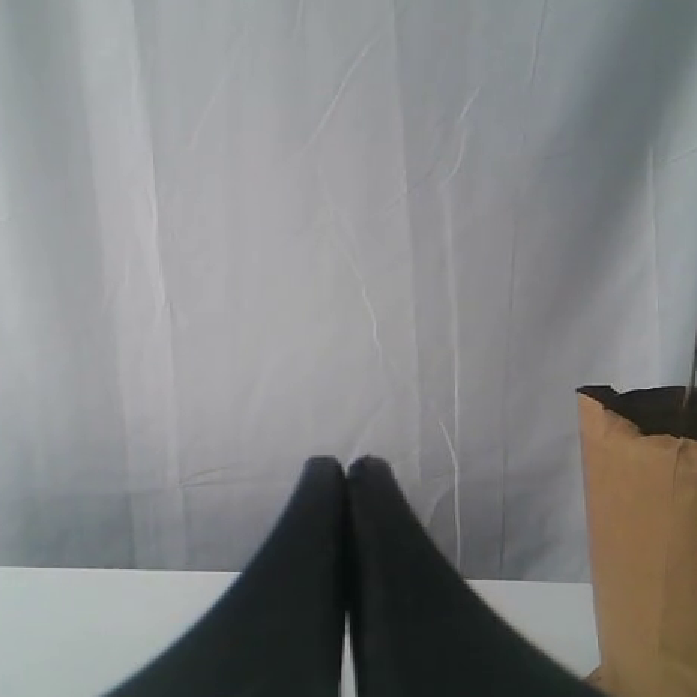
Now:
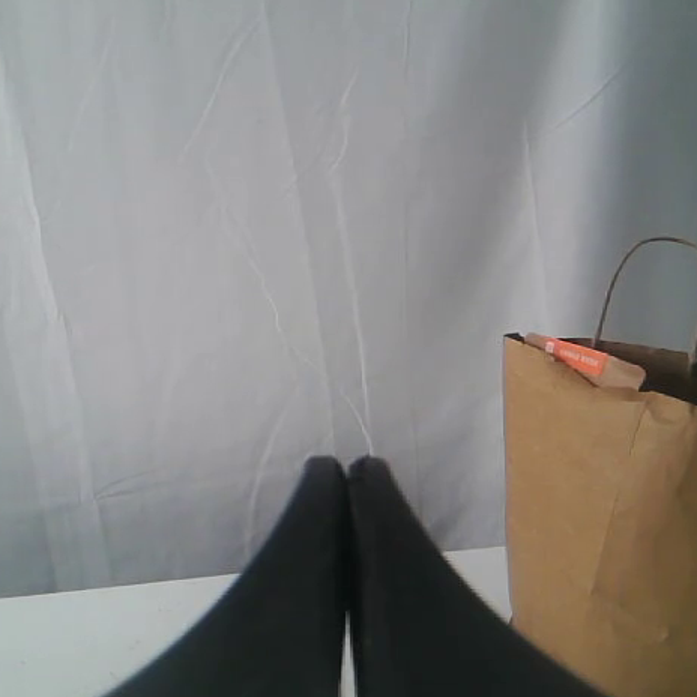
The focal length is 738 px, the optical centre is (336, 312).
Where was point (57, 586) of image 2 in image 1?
[136, 565]
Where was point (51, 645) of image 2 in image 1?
[130, 624]
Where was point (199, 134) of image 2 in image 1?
[316, 138]
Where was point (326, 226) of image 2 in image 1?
[433, 239]
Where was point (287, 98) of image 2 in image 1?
[407, 108]
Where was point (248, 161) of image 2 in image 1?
[361, 168]
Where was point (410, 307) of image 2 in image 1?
[511, 329]
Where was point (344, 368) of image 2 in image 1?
[437, 385]
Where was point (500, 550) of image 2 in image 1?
[587, 592]
